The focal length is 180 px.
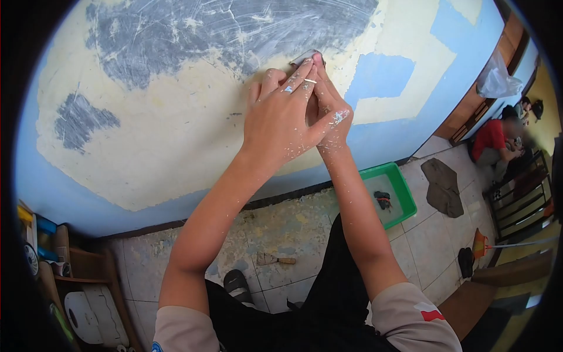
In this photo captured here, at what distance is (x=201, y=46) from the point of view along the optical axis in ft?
0.574

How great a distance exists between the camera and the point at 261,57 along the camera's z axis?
22.7 centimetres

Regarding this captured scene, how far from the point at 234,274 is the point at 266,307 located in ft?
0.696

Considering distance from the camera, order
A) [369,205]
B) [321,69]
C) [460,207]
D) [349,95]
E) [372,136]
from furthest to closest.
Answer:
[460,207]
[372,136]
[349,95]
[369,205]
[321,69]

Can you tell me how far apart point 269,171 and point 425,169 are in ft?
4.400

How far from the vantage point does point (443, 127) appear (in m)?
1.165

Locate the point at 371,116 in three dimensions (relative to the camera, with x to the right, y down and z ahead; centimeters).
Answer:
(22.6, -17.4, 45.6)

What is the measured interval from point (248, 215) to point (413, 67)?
0.852 meters

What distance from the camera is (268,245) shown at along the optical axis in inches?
30.68

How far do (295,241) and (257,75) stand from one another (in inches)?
28.15

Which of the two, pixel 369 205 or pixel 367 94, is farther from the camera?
pixel 367 94

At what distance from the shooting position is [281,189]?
2.544 ft

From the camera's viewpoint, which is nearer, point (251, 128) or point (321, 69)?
point (251, 128)

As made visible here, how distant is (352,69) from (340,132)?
0.138 m

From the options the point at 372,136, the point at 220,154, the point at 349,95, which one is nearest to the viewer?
the point at 349,95

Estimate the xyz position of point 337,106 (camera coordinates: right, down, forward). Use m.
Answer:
(0.071, -0.110, 0.261)

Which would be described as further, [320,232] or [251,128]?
[320,232]

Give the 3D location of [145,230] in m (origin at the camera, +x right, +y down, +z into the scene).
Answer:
(-0.780, 0.286, 0.697)

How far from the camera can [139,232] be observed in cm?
69.3

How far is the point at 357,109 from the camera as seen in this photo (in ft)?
1.355

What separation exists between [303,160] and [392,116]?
0.337 m

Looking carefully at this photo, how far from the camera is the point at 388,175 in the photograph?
3.136 feet

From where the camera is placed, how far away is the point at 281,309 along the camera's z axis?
2.120ft
